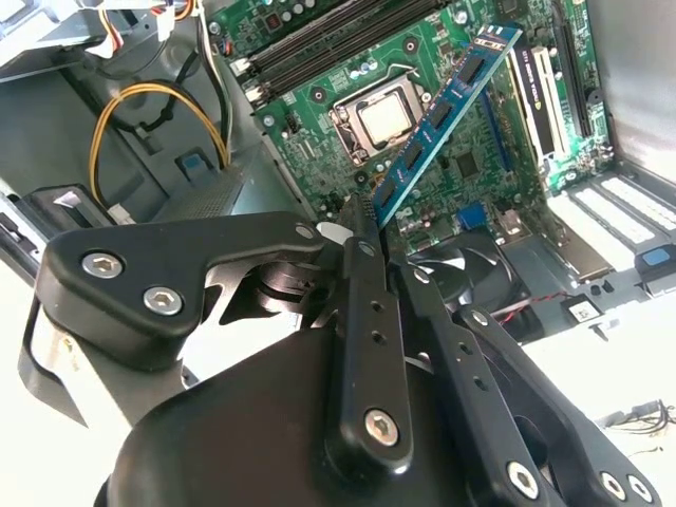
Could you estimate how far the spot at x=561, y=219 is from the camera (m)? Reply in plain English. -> The depth is 0.328 m.
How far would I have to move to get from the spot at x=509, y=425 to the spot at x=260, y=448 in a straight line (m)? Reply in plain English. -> ~0.047 m
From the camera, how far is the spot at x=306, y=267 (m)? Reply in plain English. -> About 0.115 m from the camera.
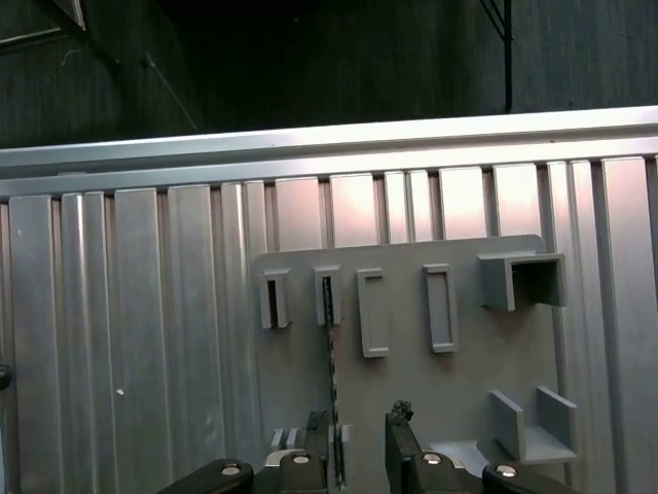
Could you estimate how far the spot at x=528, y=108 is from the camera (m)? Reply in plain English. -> The depth is 1.115 m.
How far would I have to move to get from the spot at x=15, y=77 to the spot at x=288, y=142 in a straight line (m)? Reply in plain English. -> ~1.270 m
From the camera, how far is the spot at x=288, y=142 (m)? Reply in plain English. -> About 0.295 m from the camera.
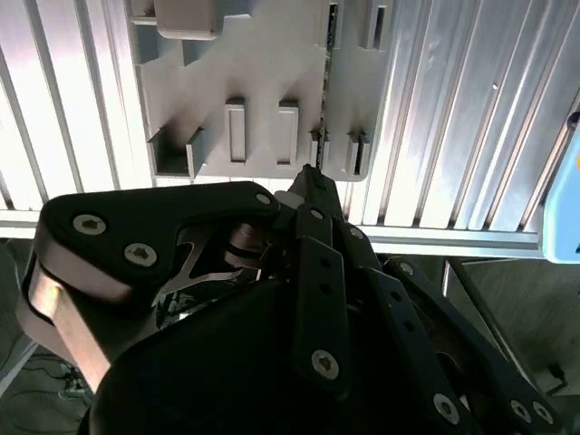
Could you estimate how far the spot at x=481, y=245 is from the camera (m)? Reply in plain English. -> The depth is 0.407 m.
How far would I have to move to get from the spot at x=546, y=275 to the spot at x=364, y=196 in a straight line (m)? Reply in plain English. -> ~1.456 m
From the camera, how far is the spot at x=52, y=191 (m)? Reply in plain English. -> About 0.372 m from the camera.
